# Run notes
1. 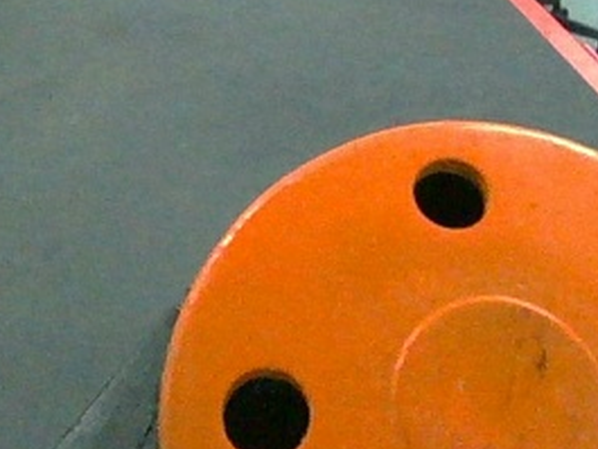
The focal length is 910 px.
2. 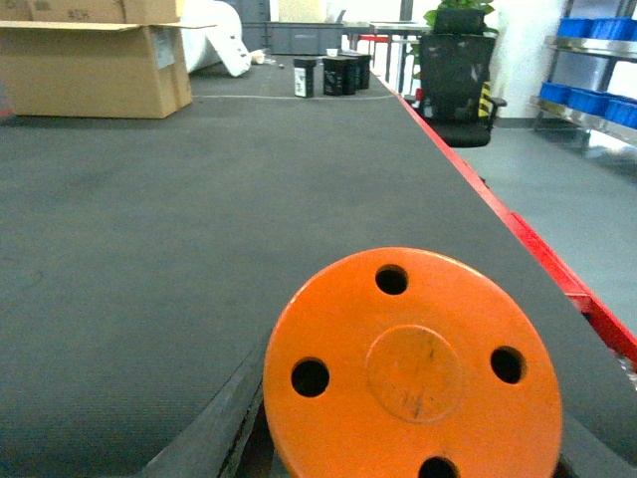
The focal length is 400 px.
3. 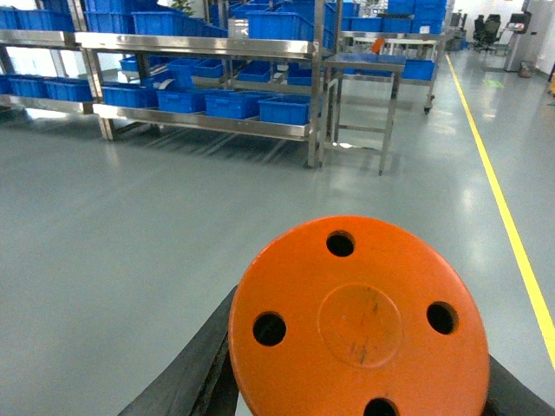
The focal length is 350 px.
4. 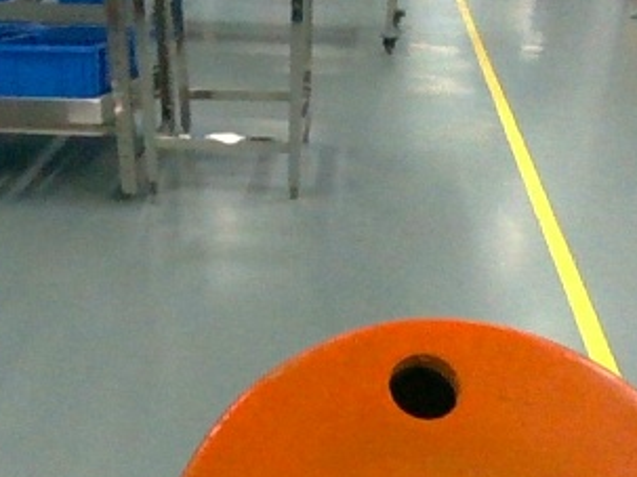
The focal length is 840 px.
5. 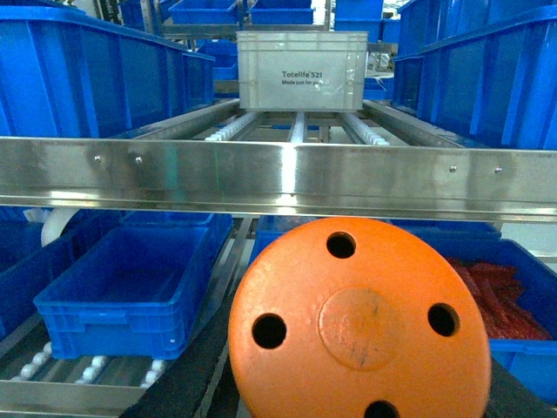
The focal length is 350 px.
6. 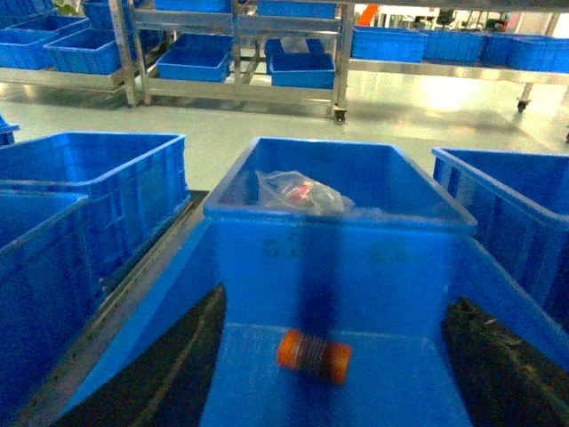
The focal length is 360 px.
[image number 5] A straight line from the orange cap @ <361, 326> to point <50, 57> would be 52cm long.
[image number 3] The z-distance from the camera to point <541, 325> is 139cm.
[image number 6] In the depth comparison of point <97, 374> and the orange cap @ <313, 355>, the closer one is point <97, 374>.
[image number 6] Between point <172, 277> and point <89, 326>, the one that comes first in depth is point <172, 277>.
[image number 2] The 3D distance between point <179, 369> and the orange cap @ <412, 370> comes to 36cm.
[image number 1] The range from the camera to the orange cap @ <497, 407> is 7cm.
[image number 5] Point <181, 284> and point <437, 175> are 63cm apart.
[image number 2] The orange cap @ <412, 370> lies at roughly 6cm from the camera.
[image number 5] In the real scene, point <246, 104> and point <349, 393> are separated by 108cm, point to point.
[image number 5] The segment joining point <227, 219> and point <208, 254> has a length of 35cm.
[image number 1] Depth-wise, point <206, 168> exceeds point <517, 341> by 63cm.
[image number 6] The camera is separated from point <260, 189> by 67cm.
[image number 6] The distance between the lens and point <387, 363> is 44cm.
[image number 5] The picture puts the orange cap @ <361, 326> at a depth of 7cm.
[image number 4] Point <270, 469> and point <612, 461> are 3cm apart.
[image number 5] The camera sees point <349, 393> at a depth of 6cm.
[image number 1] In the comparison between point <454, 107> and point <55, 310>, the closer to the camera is point <55, 310>.
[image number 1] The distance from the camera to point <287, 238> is 7cm.
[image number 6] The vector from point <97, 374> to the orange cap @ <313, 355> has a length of 24cm.
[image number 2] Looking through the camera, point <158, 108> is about 117cm away.
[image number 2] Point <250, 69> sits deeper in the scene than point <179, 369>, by 179cm.
